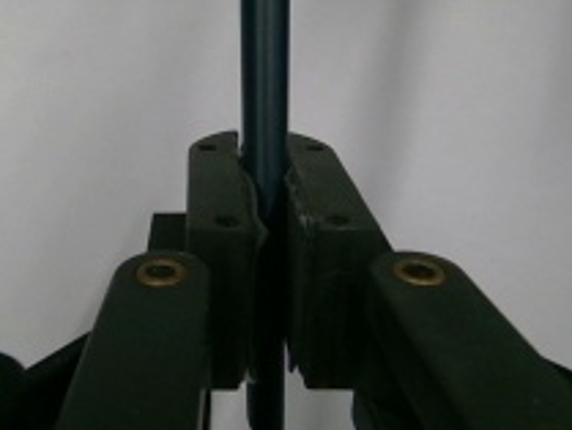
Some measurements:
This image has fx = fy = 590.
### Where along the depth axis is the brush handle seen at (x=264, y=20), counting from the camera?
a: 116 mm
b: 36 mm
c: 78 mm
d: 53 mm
c: 78 mm

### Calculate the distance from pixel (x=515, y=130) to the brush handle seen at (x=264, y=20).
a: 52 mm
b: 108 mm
b: 108 mm

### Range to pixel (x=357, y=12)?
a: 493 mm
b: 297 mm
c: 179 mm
c: 179 mm

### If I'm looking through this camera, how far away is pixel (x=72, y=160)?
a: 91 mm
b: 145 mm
b: 145 mm

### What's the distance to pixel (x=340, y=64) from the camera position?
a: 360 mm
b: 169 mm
b: 169 mm

